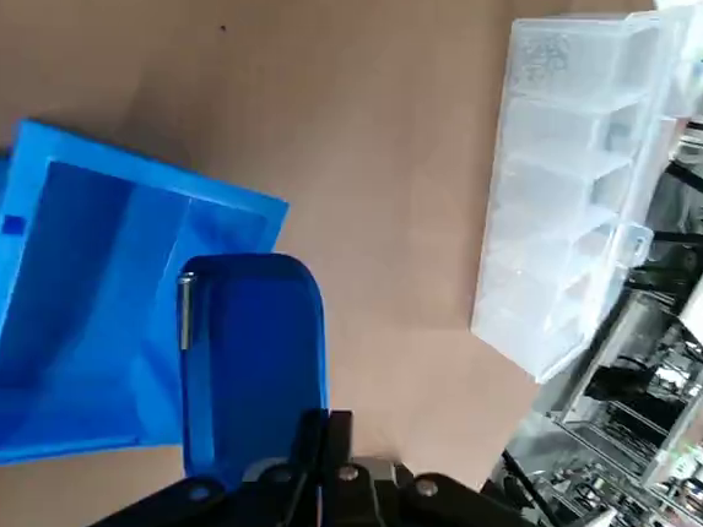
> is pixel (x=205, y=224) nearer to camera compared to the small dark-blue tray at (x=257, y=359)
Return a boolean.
False
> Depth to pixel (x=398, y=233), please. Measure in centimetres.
41 cm
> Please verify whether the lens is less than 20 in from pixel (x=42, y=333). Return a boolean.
True
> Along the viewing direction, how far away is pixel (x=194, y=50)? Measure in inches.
10 in
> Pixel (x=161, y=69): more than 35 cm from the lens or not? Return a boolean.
False
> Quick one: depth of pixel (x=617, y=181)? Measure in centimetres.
46 cm
